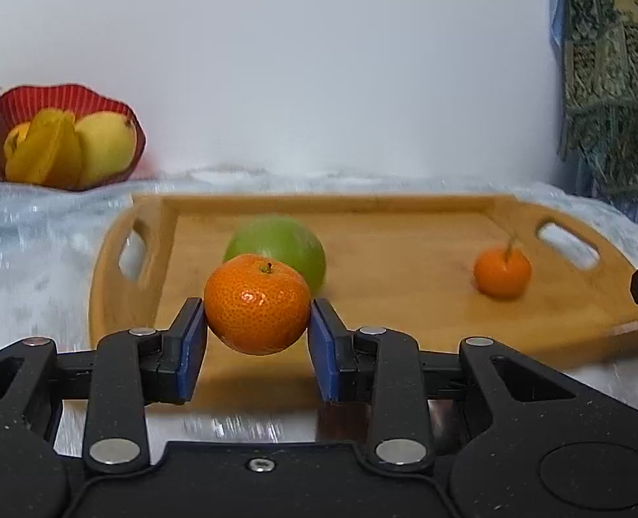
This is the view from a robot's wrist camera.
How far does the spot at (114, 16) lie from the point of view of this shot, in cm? It's roughly 59.3 cm from the lens.
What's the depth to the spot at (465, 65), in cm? Depth: 73.0 cm.
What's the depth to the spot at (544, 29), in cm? That's 72.8 cm.
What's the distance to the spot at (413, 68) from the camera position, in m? About 0.716 m.
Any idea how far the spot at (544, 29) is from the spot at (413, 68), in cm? About 27.3 cm, straight-line.
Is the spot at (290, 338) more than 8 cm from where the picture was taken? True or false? True.
